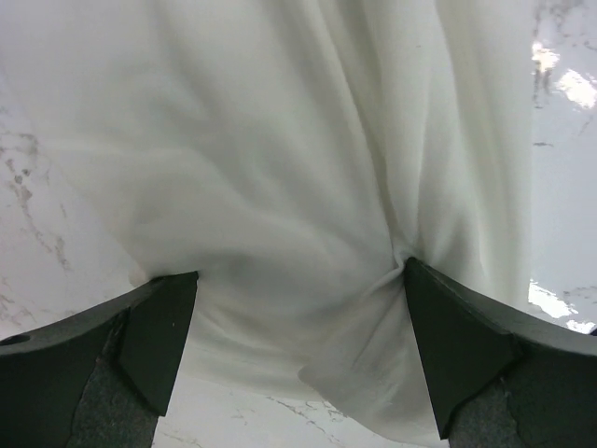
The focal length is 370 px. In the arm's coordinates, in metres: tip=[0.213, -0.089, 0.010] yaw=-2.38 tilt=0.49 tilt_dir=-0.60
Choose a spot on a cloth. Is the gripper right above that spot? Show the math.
Cloth: at (283, 148)
Going straight down, the gripper lands at: (300, 268)
Error right in the picture ≈ -0.007 m
Error up in the picture ≈ 0.048 m
Picture right, in the arm's axes = (cos(yaw), sin(yaw)) = (cos(-2.38), sin(-2.38)) = (-0.724, -0.690)
Picture up, in the arm's axes = (-sin(yaw), cos(yaw)) = (0.690, -0.724)
Move = error right × picture right + error up × picture up = -0.007 × (-0.724, -0.690) + 0.048 × (0.690, -0.724) = (0.038, -0.030) m
Goal = tip + move = (0.213, -0.089) + (0.038, -0.030) = (0.251, -0.119) m
Length of the move = √(0.038² + (-0.030)²) = 0.048 m
Lined up (within 0.02 m)? 0.048 ≥ 0.02, so no
